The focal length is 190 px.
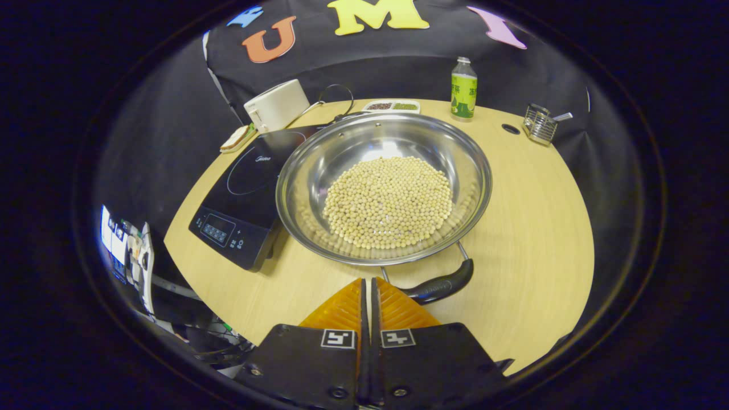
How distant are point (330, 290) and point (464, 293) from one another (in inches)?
6.48

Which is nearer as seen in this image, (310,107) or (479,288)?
(479,288)

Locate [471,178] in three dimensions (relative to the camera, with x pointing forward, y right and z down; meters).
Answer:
(0.205, 0.135, -0.046)

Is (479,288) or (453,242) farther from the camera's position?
(479,288)

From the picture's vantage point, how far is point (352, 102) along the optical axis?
51.8 cm

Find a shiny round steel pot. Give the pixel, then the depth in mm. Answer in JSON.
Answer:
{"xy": [383, 188], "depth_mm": 259}

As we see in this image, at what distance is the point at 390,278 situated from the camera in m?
0.204

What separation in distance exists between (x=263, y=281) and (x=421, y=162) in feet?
1.045

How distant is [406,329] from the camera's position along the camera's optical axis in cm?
6.8

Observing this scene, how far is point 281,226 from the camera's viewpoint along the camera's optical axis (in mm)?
241

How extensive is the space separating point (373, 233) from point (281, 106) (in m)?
0.537

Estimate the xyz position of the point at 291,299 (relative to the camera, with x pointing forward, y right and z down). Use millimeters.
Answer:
(203, -99, 135)

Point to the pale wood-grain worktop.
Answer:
(529, 228)

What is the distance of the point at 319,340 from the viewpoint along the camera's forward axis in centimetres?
6.0

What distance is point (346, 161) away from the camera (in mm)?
295

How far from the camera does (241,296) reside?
0.685 feet

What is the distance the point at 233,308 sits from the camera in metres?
0.196

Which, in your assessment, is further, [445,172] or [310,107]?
[310,107]

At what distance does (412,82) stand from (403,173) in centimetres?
56.9
